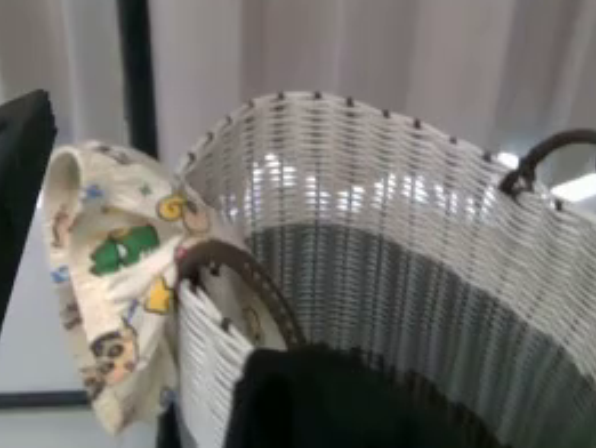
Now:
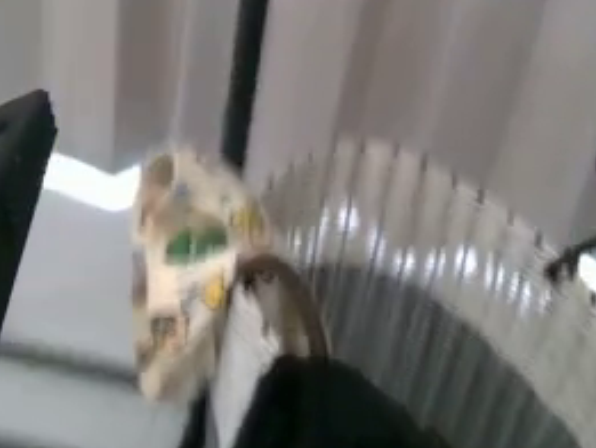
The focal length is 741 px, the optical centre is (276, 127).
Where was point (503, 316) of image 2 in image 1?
[465, 241]
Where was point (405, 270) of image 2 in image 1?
[352, 216]
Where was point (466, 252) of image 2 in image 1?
[413, 184]
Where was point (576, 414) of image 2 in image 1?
[560, 324]
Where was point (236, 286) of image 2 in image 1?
[180, 283]
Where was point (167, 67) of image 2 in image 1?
[52, 59]
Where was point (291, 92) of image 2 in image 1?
[191, 58]
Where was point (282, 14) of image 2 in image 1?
out of view
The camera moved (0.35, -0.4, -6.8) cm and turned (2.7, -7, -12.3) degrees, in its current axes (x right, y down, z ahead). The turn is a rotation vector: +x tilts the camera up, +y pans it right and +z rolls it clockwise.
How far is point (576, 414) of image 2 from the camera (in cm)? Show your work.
In image 1: (560, 324)
Lens distortion: small
Without the rotation = (560, 324) rotated by (-2.7, 7, 12.3) degrees = (617, 444)
Disparity in x = 617 − 576 = 41 px
Pixels from centre = 617 − 276 = 341 px
Depth = (focal length × move right − pixels from centre × move ahead) / disparity = (741 × 0.35 − 341 × (-6.8)) / 41 = (259.35 − (-2318.8)) / 41 = 2578.15 / 41 = 62.9 cm
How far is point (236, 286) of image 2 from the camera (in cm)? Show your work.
In image 1: (180, 283)
Lens distortion: small
Without the rotation = (180, 283) rotated by (-2.7, 7, 12.3) degrees = (235, 303)
Disparity in y = 303 − 286 = 17 px
Pixels from centre = 303 − 127 = 176 px
Depth = (focal length × move down − pixels from centre × move ahead) / disparity = (741 × (-0.4) − 176 × (-6.8)) / 17 = (-296.4 − (-1196.8)) / 17 = 900.4 / 17 = 53.0 cm
